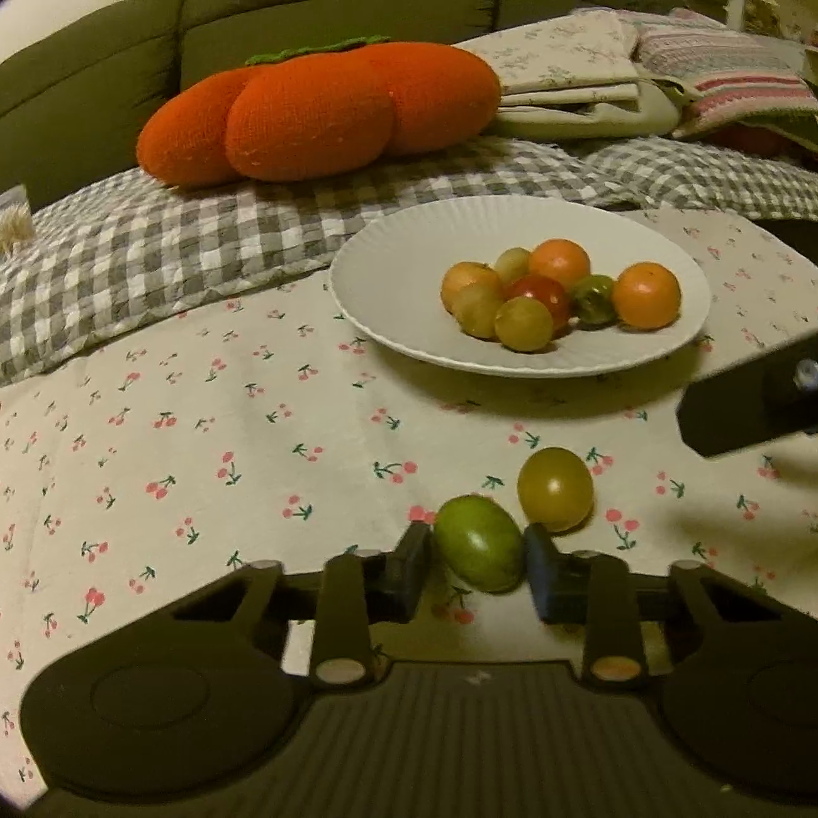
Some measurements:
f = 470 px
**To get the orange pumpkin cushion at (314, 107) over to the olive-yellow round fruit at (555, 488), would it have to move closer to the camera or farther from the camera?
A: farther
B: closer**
B

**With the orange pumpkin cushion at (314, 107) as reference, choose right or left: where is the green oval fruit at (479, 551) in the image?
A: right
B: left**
A

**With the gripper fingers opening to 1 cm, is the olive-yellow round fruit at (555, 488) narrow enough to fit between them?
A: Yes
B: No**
B

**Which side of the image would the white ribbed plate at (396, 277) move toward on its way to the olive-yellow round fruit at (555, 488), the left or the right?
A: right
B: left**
A

